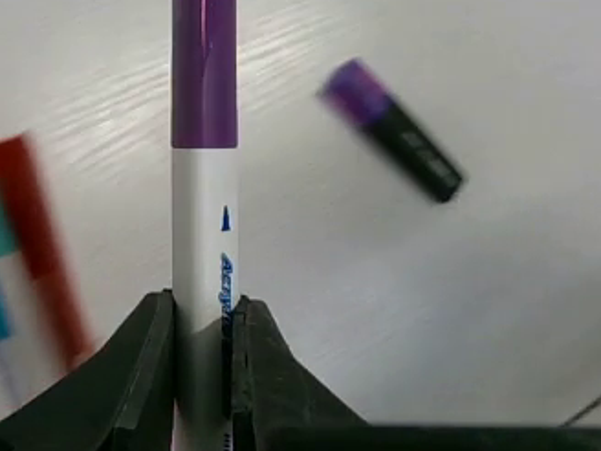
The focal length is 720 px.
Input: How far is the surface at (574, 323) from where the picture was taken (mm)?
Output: Roughly 505 mm from the viewpoint.
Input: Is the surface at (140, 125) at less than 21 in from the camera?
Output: Yes
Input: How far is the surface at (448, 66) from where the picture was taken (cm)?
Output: About 45.7 cm from the camera.
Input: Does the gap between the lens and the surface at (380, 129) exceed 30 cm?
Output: Yes
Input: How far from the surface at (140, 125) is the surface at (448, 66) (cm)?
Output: Somewhere around 19.9 cm.
